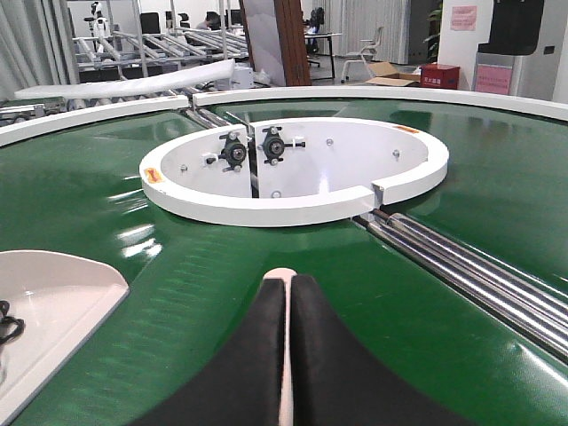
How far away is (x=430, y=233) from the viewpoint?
2.190 ft

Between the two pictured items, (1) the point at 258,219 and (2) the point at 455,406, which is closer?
(2) the point at 455,406

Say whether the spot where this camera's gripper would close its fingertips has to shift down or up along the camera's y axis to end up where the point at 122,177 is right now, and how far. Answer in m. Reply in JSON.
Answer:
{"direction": "up", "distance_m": 0.072}

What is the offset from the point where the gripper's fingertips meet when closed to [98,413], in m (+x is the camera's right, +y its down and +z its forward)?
(-0.161, 0.159, 0.265)

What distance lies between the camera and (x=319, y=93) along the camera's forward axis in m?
1.749

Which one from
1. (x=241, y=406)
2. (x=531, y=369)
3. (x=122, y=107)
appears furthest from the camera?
(x=122, y=107)

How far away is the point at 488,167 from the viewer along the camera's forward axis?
0.935 m

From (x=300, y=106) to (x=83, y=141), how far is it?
745 mm

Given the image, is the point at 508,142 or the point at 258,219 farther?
the point at 508,142

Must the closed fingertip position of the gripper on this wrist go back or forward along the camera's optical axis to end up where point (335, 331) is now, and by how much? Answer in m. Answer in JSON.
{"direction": "back", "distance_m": 0.033}

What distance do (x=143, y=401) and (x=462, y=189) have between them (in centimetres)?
66.9

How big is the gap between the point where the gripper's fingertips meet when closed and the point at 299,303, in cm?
2.0

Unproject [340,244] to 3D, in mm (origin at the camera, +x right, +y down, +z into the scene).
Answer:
(84, 69, 641)

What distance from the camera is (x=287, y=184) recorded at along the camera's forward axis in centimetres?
124.3

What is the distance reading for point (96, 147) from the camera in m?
1.152

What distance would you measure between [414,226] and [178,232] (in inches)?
14.63

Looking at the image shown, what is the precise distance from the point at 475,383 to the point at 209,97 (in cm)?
141.7

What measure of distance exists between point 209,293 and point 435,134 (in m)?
0.877

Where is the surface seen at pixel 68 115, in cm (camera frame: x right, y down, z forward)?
(-65.2, -24.9, 134.4)

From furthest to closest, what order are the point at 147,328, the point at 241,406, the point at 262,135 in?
the point at 262,135, the point at 147,328, the point at 241,406

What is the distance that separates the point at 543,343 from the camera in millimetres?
442

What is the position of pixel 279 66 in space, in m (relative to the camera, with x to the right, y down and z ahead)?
(-0.020, -0.660, 2.203)

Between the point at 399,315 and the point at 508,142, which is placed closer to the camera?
the point at 399,315

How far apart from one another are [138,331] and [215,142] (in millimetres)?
688

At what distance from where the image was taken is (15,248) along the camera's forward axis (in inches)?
26.31

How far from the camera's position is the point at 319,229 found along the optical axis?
686mm

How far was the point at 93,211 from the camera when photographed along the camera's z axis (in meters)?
0.776
